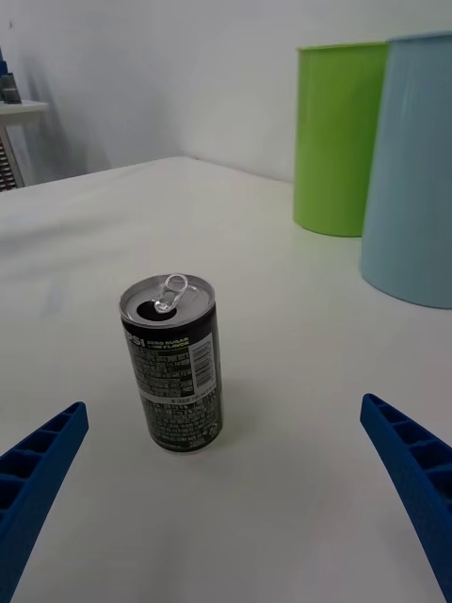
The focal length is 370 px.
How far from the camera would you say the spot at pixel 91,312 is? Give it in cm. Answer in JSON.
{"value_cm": 38.3}

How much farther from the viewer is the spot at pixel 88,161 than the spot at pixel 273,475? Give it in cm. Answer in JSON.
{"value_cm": 134.0}

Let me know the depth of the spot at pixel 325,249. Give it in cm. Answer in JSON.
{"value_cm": 48.5}

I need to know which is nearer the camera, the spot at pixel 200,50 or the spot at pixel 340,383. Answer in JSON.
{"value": "spot at pixel 340,383"}

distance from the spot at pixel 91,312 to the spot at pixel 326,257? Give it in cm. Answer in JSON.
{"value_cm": 28.5}

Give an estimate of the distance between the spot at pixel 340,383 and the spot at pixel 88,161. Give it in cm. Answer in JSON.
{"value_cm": 158.5}

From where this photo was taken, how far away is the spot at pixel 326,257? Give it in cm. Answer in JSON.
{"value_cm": 46.3}

